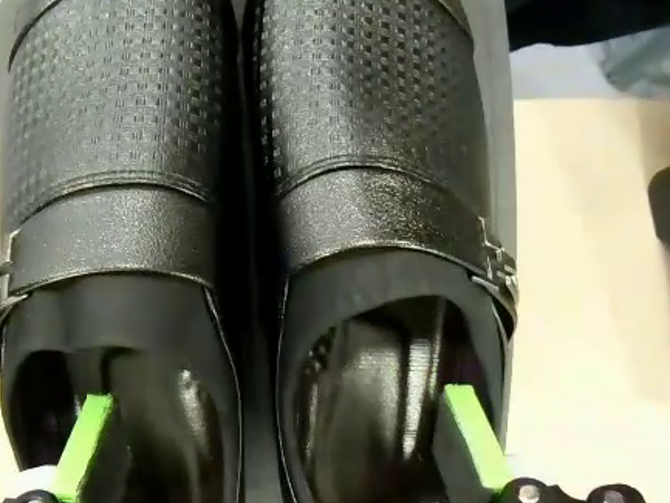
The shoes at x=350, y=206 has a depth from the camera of 13.1 cm.
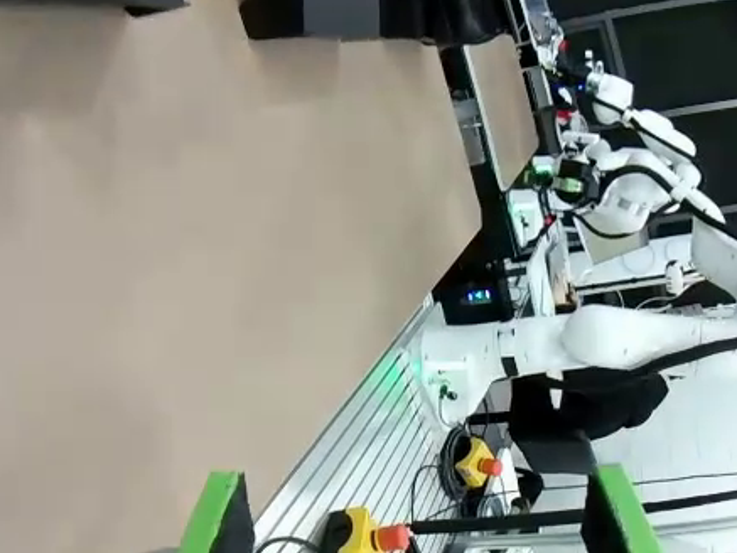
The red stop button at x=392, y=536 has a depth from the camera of 75.7 cm.
